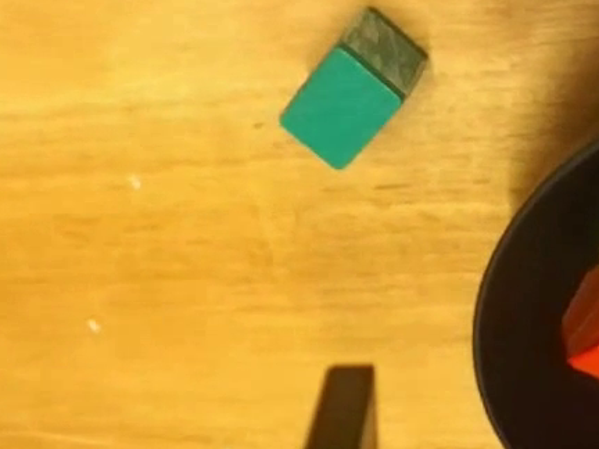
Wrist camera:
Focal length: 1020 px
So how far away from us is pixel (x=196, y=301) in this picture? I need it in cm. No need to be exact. 39 cm
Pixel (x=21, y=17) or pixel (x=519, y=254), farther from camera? pixel (x=21, y=17)
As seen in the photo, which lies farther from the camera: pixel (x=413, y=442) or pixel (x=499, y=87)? pixel (x=413, y=442)
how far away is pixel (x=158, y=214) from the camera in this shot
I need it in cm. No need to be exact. 38 cm
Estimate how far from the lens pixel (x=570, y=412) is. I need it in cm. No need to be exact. 32 cm
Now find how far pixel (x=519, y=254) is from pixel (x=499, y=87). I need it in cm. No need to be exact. 6 cm
